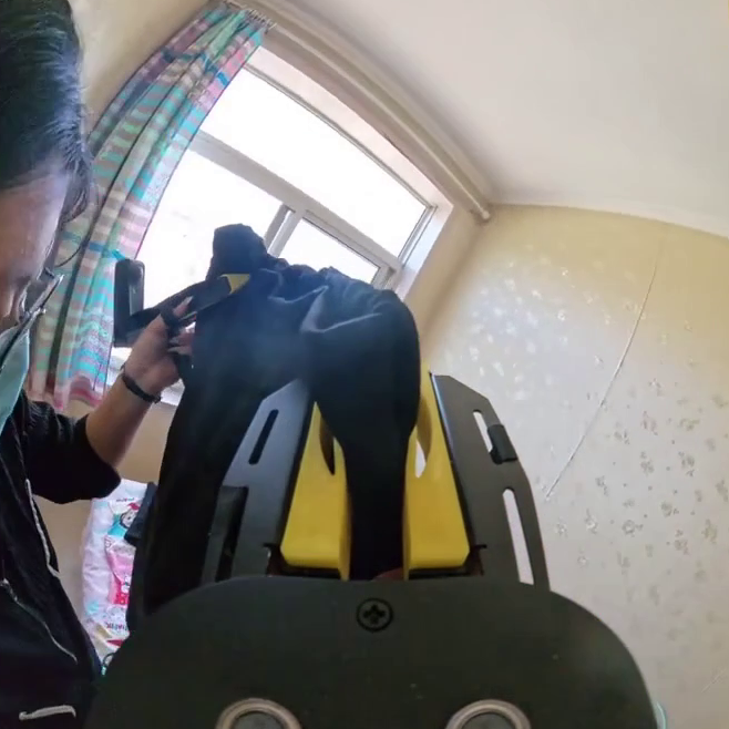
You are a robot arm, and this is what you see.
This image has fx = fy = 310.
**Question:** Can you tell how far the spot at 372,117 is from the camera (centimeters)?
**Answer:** 149.8 cm

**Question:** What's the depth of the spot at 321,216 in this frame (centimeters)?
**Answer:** 187.7 cm

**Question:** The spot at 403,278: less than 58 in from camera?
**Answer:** No

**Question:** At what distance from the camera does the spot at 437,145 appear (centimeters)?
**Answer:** 170.7 cm

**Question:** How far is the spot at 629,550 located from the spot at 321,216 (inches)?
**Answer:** 99.4 in

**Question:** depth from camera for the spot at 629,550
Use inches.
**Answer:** 37.3 in

